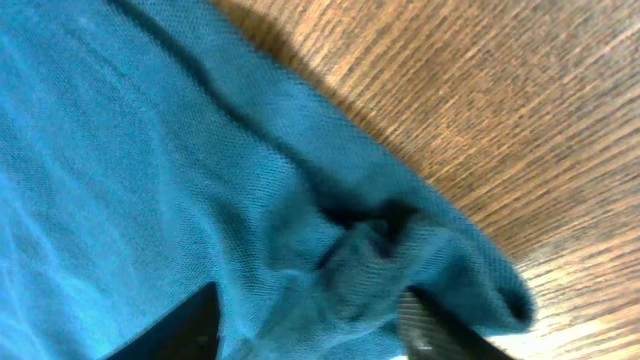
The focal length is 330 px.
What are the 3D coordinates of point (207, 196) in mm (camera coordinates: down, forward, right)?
(5, 94, -32)

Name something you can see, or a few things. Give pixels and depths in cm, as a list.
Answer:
- blue cloth (150, 180): 10.4 cm

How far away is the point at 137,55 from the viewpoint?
8.3 centimetres

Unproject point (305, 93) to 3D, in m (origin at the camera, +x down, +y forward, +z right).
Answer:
(-0.020, 0.076, -0.003)

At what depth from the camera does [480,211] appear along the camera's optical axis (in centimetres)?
8.0

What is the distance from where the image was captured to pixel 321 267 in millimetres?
90

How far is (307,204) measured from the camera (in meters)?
0.085

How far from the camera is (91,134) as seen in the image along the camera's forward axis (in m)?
0.103

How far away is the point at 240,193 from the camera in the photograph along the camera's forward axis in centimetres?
9.0

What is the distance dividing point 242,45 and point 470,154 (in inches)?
2.32

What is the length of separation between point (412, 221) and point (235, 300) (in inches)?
2.54

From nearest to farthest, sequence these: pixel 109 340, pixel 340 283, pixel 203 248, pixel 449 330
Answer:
pixel 449 330 < pixel 340 283 < pixel 203 248 < pixel 109 340

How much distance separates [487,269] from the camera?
0.260 feet

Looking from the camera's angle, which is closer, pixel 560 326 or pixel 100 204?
pixel 560 326

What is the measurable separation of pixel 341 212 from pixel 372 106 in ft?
0.092

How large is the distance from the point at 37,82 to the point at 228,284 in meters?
0.087

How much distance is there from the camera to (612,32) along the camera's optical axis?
0.057 metres

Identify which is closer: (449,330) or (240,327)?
(449,330)
